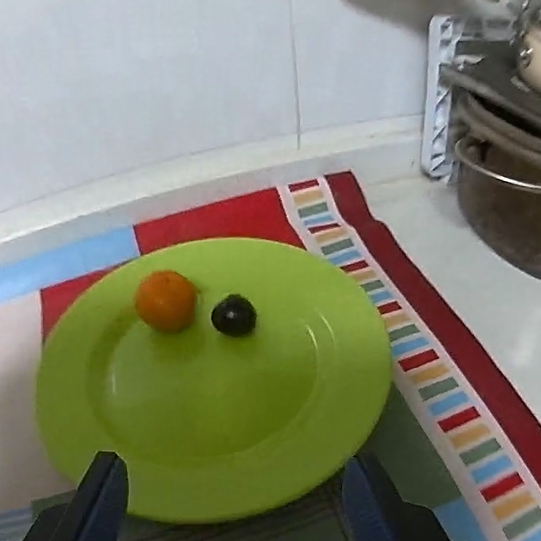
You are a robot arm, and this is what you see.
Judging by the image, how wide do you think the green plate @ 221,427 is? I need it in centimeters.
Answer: 21 centimeters.
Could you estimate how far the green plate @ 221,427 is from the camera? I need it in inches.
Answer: 11 inches.
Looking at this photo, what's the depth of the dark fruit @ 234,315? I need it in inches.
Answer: 12 inches.
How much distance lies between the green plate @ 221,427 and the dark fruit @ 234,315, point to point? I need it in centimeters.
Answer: 7 centimeters.
